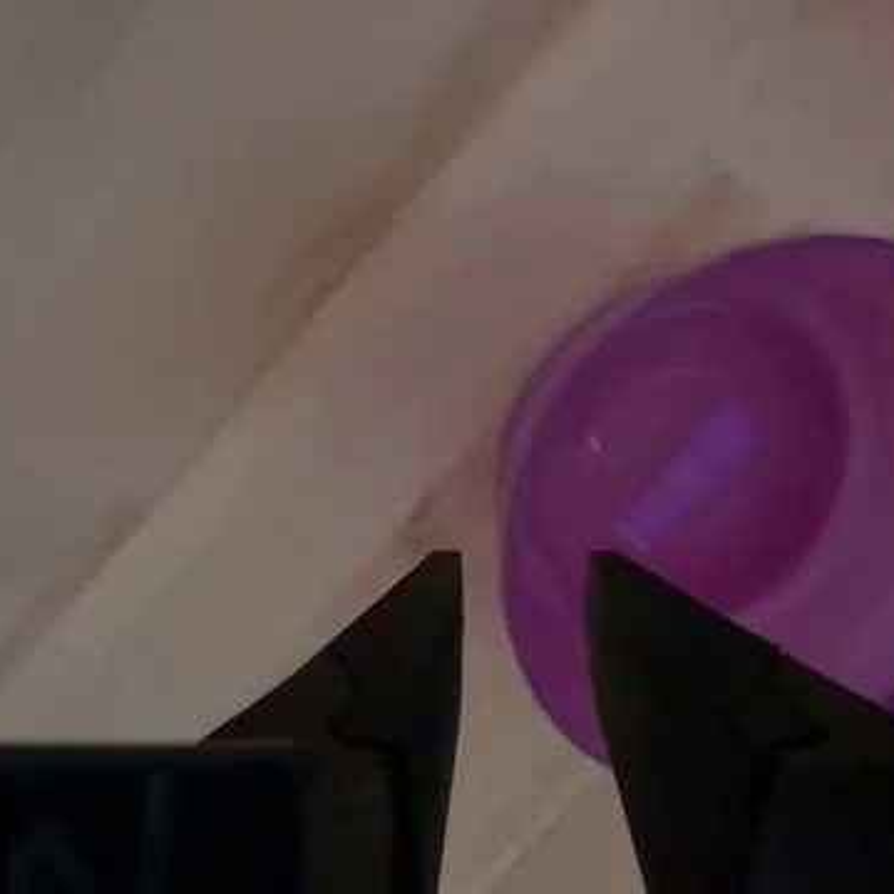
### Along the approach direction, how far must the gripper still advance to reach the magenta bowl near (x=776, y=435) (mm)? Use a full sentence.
The axial distance from the jaws to the magenta bowl near (x=776, y=435) is 94 mm.

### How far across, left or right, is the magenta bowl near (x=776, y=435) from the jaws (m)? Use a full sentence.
The arm's lateral step to align the jaws with the magenta bowl near (x=776, y=435) is 0.069 m to the right.

